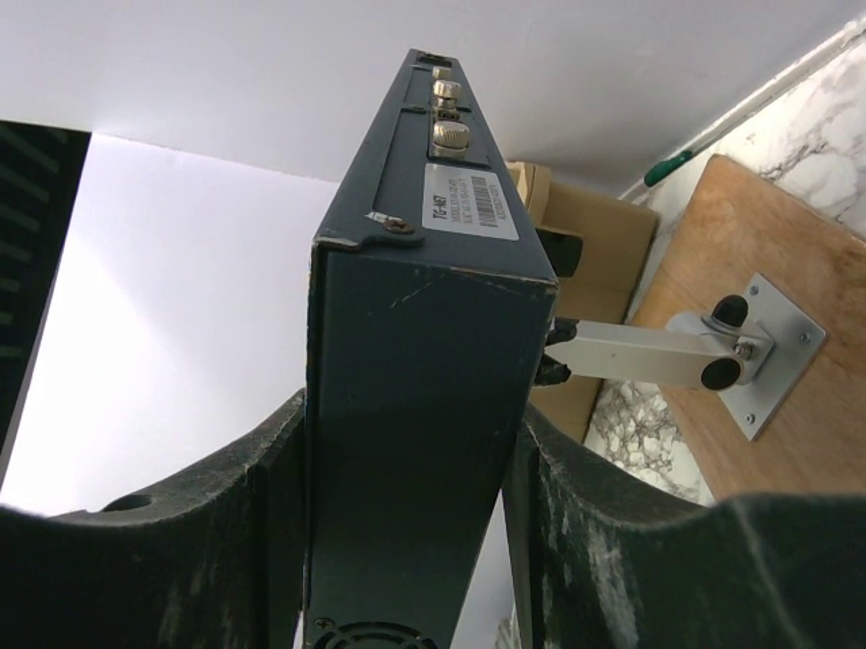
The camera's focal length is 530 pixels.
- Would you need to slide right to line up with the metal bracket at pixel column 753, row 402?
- Yes
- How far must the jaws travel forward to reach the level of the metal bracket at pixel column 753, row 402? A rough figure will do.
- Something like 137mm.
